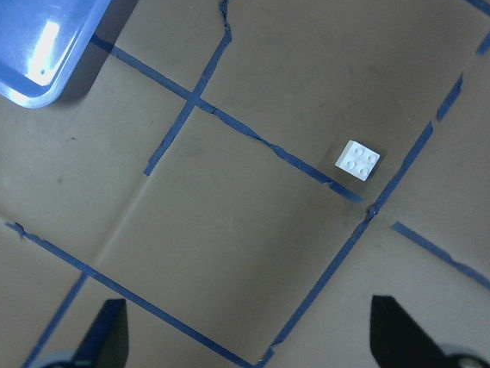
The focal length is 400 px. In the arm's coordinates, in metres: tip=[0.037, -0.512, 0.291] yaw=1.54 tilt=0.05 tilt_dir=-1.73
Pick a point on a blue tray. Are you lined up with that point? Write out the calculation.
Blue tray: pixel (21, 15)
Where the gripper would land: (240, 190)
Gap right in the picture ≈ -0.237 m
Gap up in the picture ≈ 0.198 m
Picture right, in the arm's axes = (cos(yaw), sin(yaw)) = (cos(1.54), sin(1.54)) = (0.031, 1.000)
Picture up, in the arm's axes = (-sin(yaw), cos(yaw)) = (-1.000, 0.031)
Move = gap right × picture right + gap up × picture up = -0.237 × (0.031, 1.000) + 0.198 × (-1.000, 0.031) = (-0.205, -0.231) m
Goal = tip + move = (0.037, -0.512) + (-0.205, -0.231) = (-0.168, -0.743) m
Length of the move = √((-0.205)² + (-0.231)²) = 0.309 m
Lined up (within 0.02 m)? 0.309 ≥ 0.02, so no
